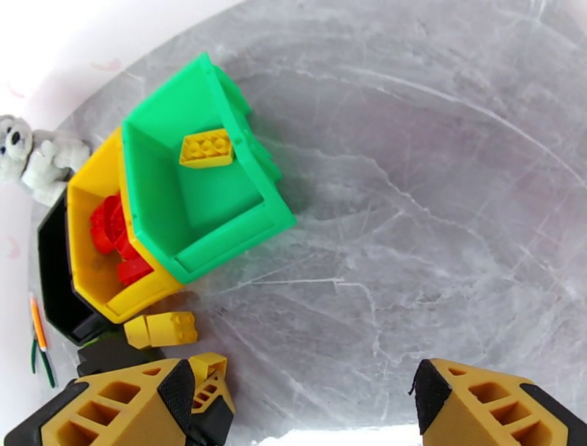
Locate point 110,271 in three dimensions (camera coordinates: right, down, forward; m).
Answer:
(-0.224, 0.054, 0.308)

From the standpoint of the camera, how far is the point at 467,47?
0.790 ft

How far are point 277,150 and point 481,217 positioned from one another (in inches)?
7.61

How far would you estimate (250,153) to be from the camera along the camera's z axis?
20.8cm

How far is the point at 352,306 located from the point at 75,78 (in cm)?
63.2

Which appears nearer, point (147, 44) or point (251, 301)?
point (251, 301)

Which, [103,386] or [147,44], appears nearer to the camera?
[103,386]

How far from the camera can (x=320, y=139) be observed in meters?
0.277

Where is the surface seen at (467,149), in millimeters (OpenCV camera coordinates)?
(140, -64, 228)

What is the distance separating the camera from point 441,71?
0.812ft

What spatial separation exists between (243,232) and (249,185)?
0.065 metres

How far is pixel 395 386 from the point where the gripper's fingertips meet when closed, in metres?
0.164

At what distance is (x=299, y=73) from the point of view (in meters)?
0.301

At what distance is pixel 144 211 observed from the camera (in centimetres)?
24.1

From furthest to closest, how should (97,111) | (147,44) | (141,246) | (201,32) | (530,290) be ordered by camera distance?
1. (97,111)
2. (147,44)
3. (201,32)
4. (141,246)
5. (530,290)

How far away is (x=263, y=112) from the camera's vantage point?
306 mm

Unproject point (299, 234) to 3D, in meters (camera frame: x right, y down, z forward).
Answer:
(-0.002, 0.008, 0.267)

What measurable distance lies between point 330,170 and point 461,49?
0.192 m

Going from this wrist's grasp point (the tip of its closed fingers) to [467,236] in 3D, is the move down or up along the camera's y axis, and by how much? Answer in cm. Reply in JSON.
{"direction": "up", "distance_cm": 4.0}

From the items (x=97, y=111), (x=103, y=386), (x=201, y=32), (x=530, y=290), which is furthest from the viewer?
(x=97, y=111)

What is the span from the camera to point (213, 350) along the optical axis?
0.901 ft

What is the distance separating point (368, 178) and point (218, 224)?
0.482ft

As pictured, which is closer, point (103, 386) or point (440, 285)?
point (103, 386)

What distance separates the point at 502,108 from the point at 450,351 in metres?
0.215

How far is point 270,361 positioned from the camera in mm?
254

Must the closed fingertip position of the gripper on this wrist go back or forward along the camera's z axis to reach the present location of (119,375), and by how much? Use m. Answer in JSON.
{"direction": "back", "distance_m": 0.018}

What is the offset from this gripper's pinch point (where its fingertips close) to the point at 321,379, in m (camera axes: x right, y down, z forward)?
(0.014, 0.080, 0.145)
